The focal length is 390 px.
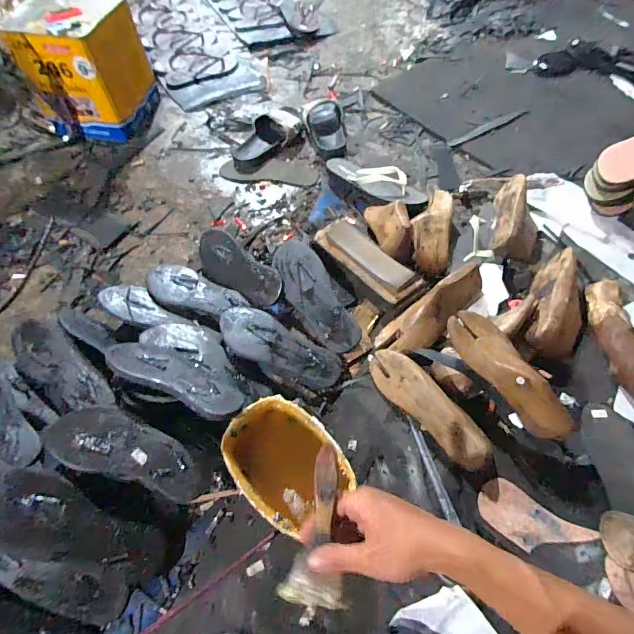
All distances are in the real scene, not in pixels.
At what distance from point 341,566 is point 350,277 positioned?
1.771ft

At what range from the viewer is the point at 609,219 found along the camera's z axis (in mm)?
858

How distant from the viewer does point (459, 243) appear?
2.709 ft

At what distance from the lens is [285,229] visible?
0.890 metres

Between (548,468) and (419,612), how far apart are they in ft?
0.918

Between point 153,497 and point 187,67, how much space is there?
1.229 metres

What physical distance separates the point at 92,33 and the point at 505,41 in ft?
3.959

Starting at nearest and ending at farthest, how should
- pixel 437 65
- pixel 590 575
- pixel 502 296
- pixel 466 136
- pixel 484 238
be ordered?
pixel 590 575 < pixel 502 296 < pixel 484 238 < pixel 466 136 < pixel 437 65

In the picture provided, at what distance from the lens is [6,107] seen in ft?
3.340

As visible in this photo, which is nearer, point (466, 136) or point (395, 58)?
point (466, 136)

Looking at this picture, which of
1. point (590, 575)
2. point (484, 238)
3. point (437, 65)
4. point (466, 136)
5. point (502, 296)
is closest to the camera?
point (590, 575)

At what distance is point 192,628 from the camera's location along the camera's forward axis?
1.657 feet

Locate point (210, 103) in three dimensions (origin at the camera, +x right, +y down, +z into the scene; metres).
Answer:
(-0.311, -0.625, 1.137)

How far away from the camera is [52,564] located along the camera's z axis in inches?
20.40

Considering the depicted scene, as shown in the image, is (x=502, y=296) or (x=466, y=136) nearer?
(x=502, y=296)

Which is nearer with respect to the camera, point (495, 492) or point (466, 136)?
point (495, 492)

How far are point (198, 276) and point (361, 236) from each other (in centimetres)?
33.9

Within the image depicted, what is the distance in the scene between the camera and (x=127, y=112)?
1044mm

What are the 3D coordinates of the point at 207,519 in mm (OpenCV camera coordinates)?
(-162, 299, 572)

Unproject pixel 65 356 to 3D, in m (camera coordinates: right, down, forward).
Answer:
(-0.411, 0.065, 0.634)

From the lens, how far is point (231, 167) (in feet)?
3.246

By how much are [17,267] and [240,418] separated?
25.96 inches

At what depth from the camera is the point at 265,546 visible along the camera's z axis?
0.553m
